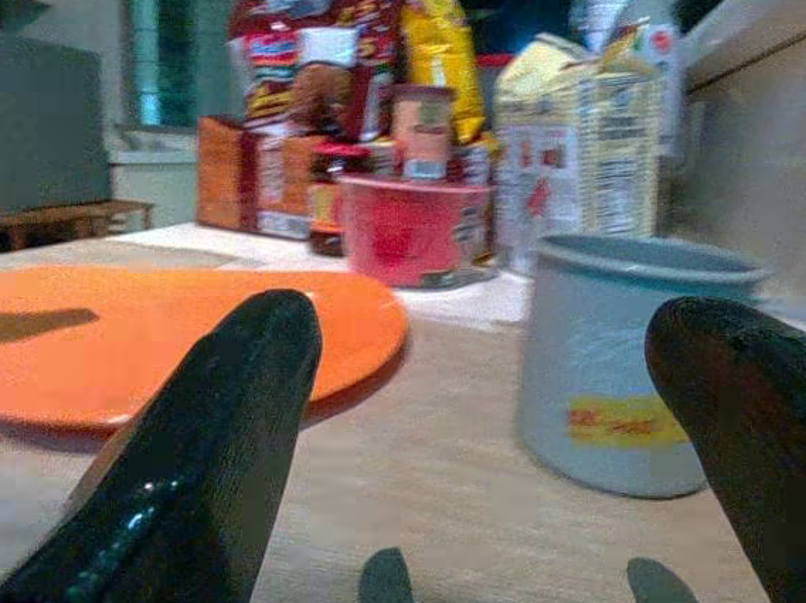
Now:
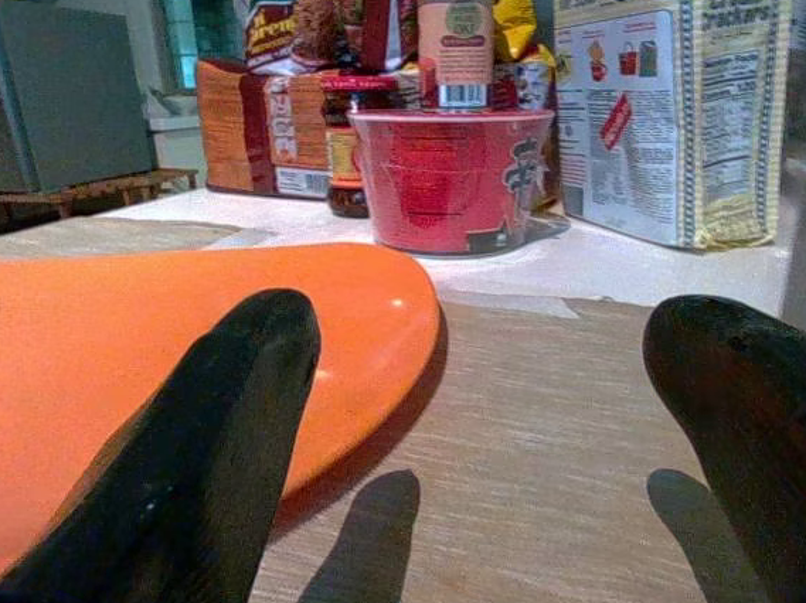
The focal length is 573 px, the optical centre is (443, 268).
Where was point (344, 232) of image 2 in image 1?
[325, 265]
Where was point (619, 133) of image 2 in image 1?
[539, 207]
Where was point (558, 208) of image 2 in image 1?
[492, 261]
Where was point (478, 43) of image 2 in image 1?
[440, 132]
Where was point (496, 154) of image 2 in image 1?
[448, 216]
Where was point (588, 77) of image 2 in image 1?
[519, 163]
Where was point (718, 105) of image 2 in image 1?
[608, 193]
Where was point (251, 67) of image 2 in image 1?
[249, 127]
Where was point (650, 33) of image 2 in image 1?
[562, 139]
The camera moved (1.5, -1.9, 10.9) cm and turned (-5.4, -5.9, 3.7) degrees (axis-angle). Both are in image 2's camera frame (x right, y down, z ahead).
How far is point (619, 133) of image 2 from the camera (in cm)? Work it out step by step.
In image 1: (539, 207)
Lens distortion: small
With the camera's turn undone = (539, 207) rotated by (5.4, 5.9, -3.7) degrees = (597, 141)
Disparity in x = 597 − 619 = -22 px
Pixels from centre = 597 − 443 = 154 px
Depth = (focal length × move right − pixels from centre × move ahead) ÷ disparity = (573 × 1.5 − 154 × 10.9) ÷ (-22) = (859.5 − 1678.6) ÷ (-22) = -819.1 ÷ (-22) = 37.2 cm
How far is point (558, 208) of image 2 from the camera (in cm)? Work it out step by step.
In image 1: (492, 261)
Lens distortion: small
With the camera's turn undone = (492, 261) rotated by (5.4, 5.9, -3.7) degrees = (550, 201)
Disparity in x = 550 − 558 = -8 px, too small to triangulate
Estimated depth ≈ 47.7 cm
